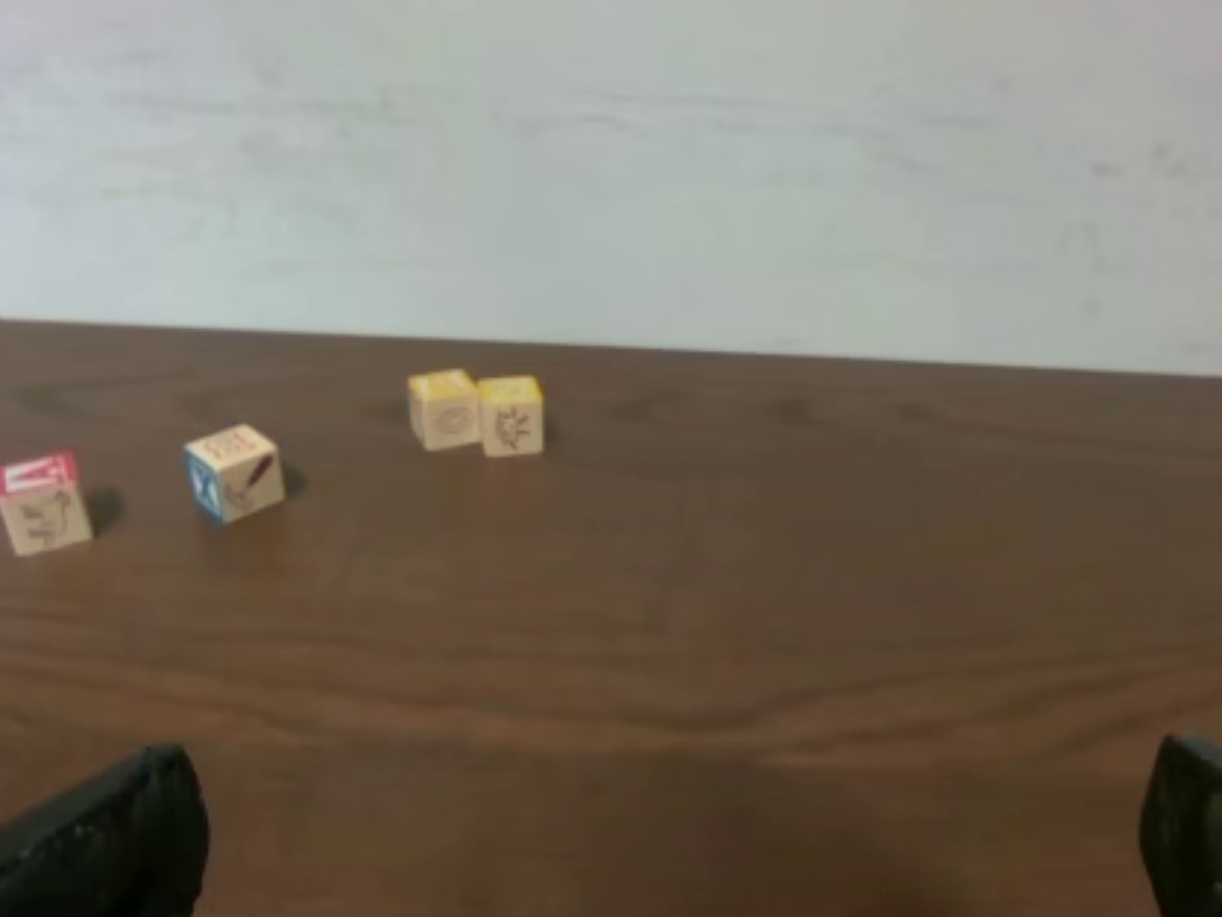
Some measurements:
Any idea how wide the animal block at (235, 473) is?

3.5 centimetres

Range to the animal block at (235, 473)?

41.1 centimetres

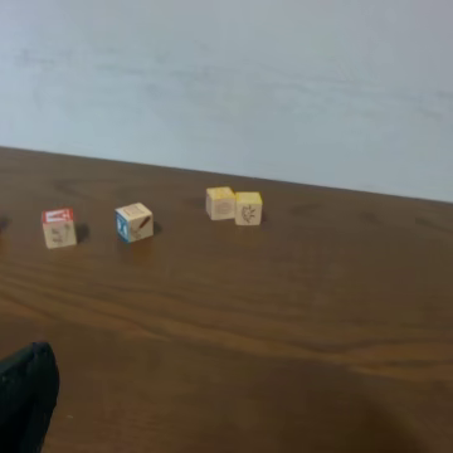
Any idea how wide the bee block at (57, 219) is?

3.1 centimetres

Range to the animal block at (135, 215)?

43.1 centimetres

